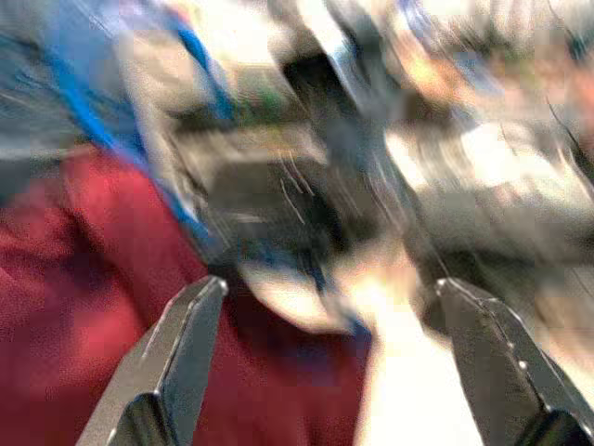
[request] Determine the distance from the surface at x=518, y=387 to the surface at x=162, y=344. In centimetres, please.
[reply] Approx. 6.9 cm.
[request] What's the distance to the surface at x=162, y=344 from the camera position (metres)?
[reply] Approx. 0.076 m.
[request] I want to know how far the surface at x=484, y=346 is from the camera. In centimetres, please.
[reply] Approx. 8.2 cm.
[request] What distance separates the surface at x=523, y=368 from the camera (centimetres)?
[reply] Approx. 7.1 cm.
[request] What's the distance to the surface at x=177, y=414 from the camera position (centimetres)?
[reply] Approx. 7.1 cm.
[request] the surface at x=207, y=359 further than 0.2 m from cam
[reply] No.
